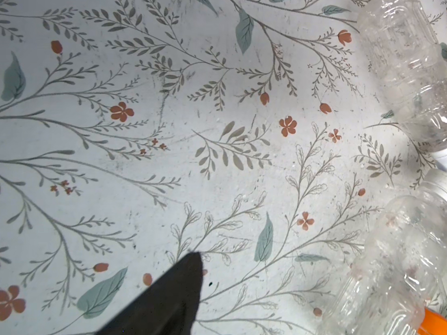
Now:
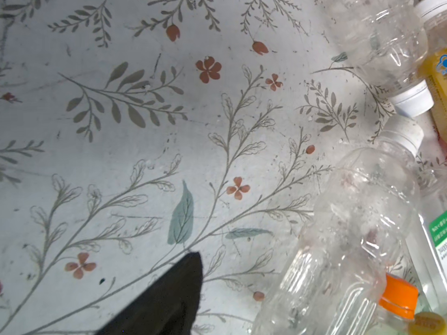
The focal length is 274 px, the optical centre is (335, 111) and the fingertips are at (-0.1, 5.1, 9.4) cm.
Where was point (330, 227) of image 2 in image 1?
[377, 260]
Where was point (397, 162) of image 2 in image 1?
[435, 210]
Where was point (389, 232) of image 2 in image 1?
[428, 271]
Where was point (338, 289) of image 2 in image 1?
[385, 313]
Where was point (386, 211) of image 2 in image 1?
[426, 253]
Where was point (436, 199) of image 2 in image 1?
out of view
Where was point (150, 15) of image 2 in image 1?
[250, 86]
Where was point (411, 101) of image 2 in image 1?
out of view
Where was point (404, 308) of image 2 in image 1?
out of view
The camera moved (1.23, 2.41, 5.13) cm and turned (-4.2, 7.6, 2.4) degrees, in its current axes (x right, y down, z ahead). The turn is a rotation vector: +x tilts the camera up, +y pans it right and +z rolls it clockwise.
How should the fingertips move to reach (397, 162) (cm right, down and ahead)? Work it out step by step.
In image 1: (435, 210)
Lens distortion: small, but non-square pixels can throw off triangulation
Depth by eye ≈ 18.7 cm
Right of the camera ≈ 4.2 cm
Down from the camera ≈ 3.2 cm
Offset = (right, down, depth) - fingertips = (4.2, 3.2, 18.7) - (-0.1, 5.1, 9.4) = (4.3, -1.9, 9.3) cm
Is that point where the fingertips would close? no
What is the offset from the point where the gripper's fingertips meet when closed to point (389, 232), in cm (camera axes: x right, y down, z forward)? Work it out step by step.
In image 1: (428, 271)
Lens distortion: small
Corrected for the turn = (428, 271) rotated by (4.2, -7.6, -2.4) degrees = (392, 237)
Parallax in y = 237 - 232 = 5 px, too small to triangulate
Depth by eye ≈ 16.5 cm
Right of the camera ≈ 3.2 cm
Down from the camera ≈ 6.8 cm
Offset = (right, down, depth) - fingertips = (3.2, 6.8, 16.5) - (-0.1, 5.1, 9.4) = (3.3, 1.7, 7.1) cm
Is that point where the fingertips would close? no
